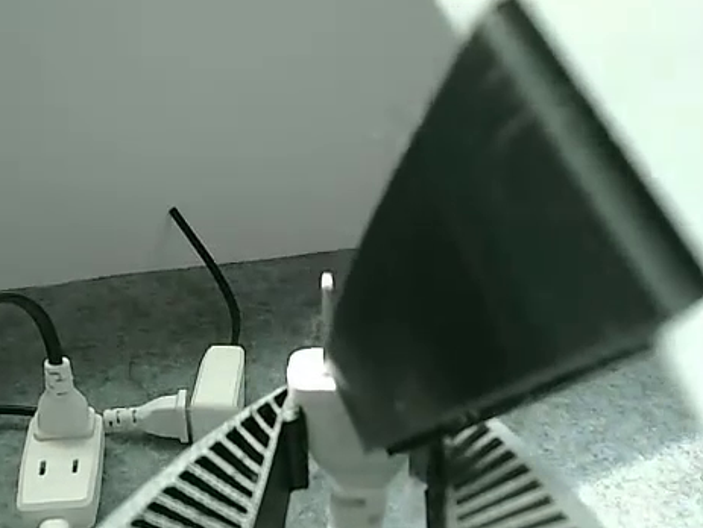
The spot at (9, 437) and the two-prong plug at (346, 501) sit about 26.6 cm from each other.
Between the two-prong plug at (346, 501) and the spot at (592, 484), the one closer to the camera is the two-prong plug at (346, 501).
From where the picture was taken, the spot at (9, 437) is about 33.0 cm away.
